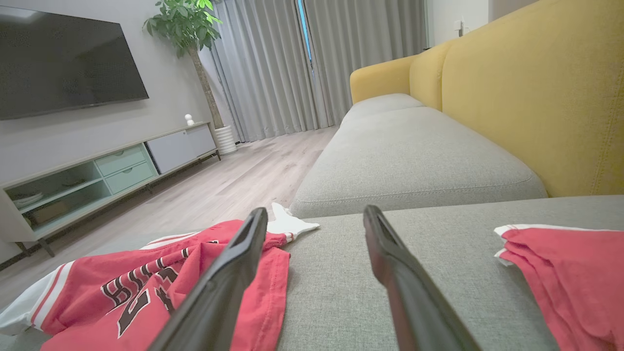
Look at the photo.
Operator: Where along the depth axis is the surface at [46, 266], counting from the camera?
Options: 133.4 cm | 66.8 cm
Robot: 133.4 cm
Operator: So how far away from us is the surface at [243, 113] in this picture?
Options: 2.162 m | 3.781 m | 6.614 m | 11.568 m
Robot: 3.781 m
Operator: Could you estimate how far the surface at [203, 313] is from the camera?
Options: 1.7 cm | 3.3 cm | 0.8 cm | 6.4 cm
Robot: 6.4 cm
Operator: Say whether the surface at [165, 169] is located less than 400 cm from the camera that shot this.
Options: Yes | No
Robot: Yes
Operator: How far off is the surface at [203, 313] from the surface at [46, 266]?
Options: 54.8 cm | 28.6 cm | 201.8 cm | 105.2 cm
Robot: 201.8 cm
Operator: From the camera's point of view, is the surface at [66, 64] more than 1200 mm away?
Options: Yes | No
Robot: Yes
